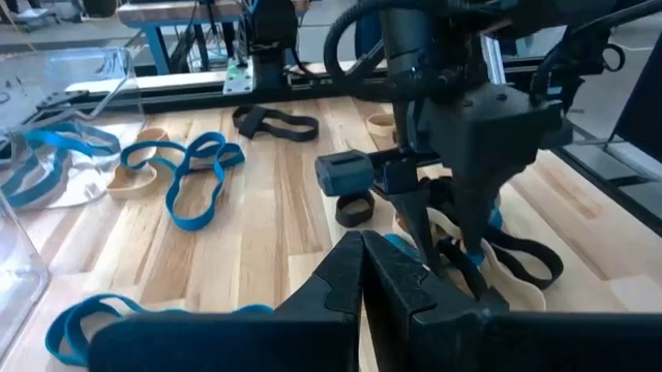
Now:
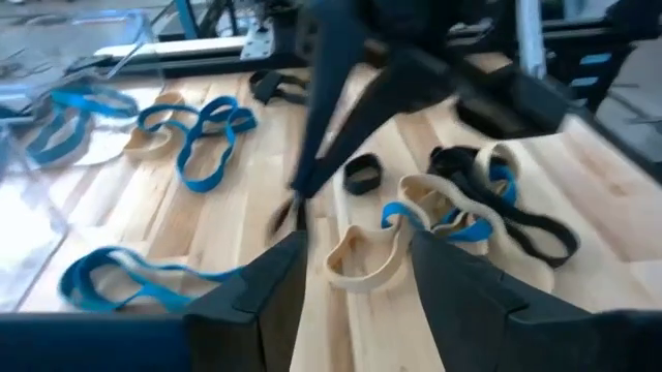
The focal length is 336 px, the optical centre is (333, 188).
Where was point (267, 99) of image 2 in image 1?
[252, 134]
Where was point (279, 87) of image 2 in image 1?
[264, 121]
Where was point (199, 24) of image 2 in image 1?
[170, 55]
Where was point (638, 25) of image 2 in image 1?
[584, 62]
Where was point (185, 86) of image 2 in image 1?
[167, 121]
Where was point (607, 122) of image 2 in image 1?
hidden
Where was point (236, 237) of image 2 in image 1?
[233, 275]
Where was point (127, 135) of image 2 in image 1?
[110, 174]
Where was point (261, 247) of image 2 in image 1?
[261, 286]
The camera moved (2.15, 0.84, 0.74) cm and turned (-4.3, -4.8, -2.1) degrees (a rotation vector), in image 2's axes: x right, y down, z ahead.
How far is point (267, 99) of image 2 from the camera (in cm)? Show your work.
Same point in image 1: (252, 134)
Lens distortion: small
With the camera's turn undone = (252, 134) rotated by (4.3, 4.8, 2.1) degrees = (283, 106)
Shift in x = 283 - 267 = 16 px
Pixels from centre = 283 - 333 = -50 px
Depth = (focal length · move right - pixels from centre · move ahead) / shift = (336 · 2.15 - (-50) · 0.74) / 16 = (722.4 - (-37)) / 16 = 759.4 / 16 = 47.5 cm
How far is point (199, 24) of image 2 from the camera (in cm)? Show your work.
Same point in image 1: (170, 55)
Lens distortion: small
With the camera's turn undone = (170, 55) rotated by (4.3, 4.8, 2.1) degrees = (204, 25)
Shift in x = 204 - 199 = 5 px, too small to triangulate
Depth by eye ≈ 158.3 cm
